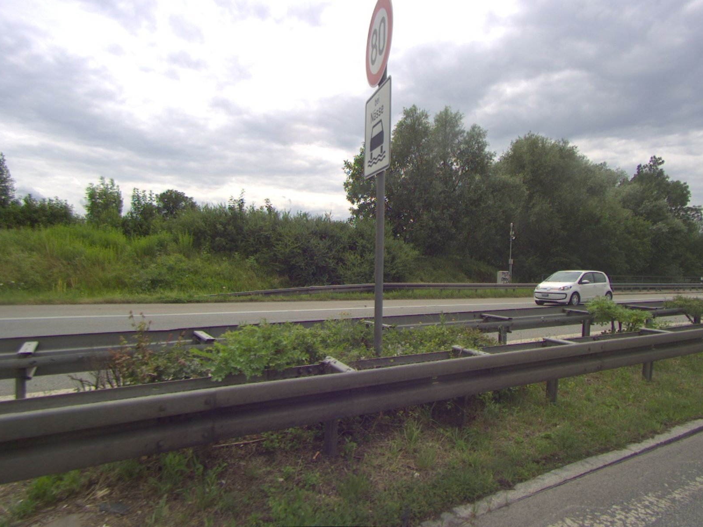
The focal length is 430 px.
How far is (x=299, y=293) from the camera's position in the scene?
18.2 metres

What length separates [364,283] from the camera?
2043 cm

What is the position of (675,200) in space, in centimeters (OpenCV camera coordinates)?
(5008, -944, 6936)

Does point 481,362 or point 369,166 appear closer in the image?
point 481,362

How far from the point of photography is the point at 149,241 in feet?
68.1

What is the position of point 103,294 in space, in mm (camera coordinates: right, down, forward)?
(-8319, 1015, 14095)

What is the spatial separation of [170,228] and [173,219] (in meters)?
0.51

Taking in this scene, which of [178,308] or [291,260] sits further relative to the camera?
[291,260]

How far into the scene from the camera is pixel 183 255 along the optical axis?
21109 mm

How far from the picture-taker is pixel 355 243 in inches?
1038

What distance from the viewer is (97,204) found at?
23.4 metres

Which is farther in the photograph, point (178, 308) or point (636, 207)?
point (636, 207)

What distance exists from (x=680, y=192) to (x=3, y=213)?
83.4 metres

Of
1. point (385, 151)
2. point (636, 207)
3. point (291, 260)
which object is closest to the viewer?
point (385, 151)

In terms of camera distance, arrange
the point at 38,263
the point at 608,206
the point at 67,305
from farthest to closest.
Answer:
the point at 608,206, the point at 38,263, the point at 67,305

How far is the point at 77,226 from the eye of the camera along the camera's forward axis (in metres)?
19.8

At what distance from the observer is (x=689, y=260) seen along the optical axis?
2517 inches

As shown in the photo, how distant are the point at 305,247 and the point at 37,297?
13283 millimetres

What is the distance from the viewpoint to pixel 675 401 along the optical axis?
16.1ft

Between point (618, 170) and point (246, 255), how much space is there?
59.5 metres

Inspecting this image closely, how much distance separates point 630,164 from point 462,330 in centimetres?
7910

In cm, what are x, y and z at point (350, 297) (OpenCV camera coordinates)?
(-7, 143, 1916)

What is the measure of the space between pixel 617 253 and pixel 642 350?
43.6 meters
